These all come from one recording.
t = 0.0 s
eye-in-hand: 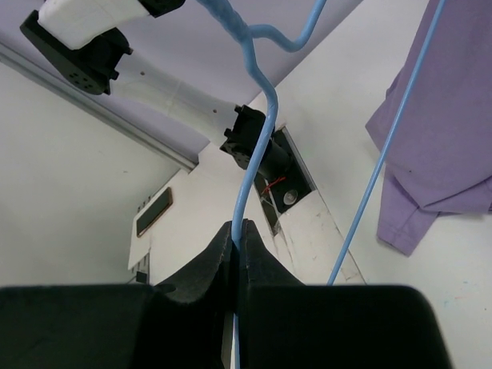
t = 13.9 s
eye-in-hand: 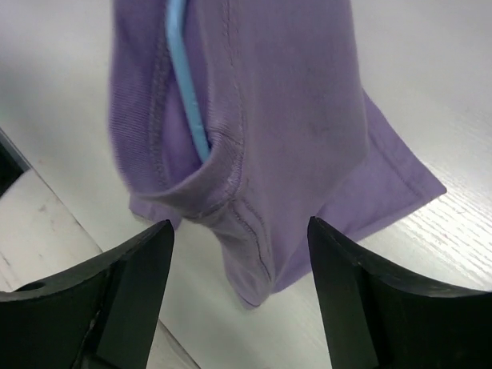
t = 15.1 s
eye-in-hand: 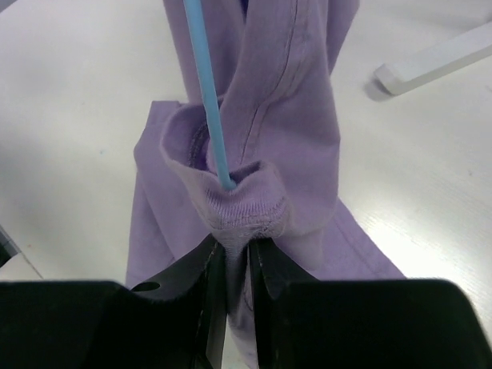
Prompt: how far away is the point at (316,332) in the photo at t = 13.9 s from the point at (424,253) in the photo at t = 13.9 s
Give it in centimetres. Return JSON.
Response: {"value_cm": 9.6}

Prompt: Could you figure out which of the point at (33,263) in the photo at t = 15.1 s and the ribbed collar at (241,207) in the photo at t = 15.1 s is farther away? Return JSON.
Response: {"value": "point at (33,263) in the photo at t = 15.1 s"}

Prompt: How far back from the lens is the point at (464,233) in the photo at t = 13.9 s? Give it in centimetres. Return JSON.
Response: {"value_cm": 21.8}

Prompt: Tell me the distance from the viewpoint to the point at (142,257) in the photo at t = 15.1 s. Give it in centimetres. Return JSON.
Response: {"value_cm": 30.1}

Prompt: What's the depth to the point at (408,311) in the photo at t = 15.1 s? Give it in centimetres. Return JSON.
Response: {"value_cm": 3.1}

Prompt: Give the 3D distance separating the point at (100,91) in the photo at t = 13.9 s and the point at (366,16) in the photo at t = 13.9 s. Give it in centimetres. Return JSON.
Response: {"value_cm": 27.2}

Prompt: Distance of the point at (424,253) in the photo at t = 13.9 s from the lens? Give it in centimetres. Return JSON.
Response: {"value_cm": 22.2}

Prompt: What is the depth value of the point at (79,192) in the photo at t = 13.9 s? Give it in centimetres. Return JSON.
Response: {"value_cm": 30.8}

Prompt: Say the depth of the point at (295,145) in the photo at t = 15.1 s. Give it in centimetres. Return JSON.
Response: {"value_cm": 16.7}

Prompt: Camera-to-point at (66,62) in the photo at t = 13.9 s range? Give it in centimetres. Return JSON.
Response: {"value_cm": 35.7}

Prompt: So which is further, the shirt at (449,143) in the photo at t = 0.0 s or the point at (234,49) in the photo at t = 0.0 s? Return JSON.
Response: {"value": "point at (234,49) in the photo at t = 0.0 s"}

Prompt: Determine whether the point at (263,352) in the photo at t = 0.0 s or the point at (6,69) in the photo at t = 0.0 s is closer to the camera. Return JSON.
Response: {"value": "point at (263,352) in the photo at t = 0.0 s"}

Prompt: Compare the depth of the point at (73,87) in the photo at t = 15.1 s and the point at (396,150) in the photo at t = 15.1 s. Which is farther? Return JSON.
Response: {"value": "point at (73,87) in the photo at t = 15.1 s"}

